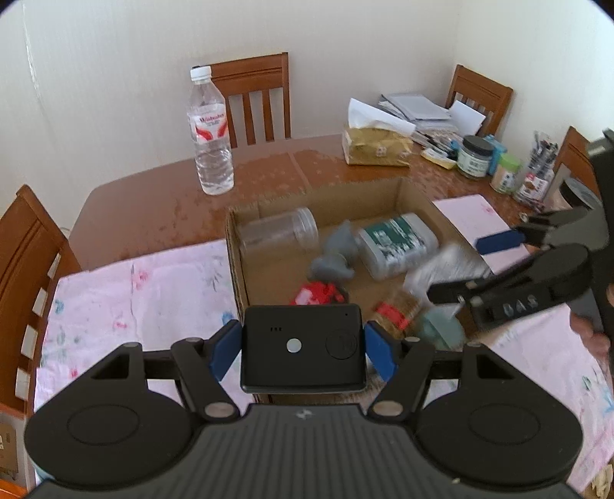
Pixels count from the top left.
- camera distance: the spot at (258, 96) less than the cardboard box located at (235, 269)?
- No
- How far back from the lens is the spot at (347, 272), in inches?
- Estimated at 11.4 in.
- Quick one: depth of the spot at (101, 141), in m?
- Close to 0.967 m.
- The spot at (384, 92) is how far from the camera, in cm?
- Its depth is about 122.7 cm.
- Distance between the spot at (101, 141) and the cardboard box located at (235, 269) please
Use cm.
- Around 121.4 cm, point to point.
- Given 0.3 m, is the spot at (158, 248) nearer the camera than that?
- No
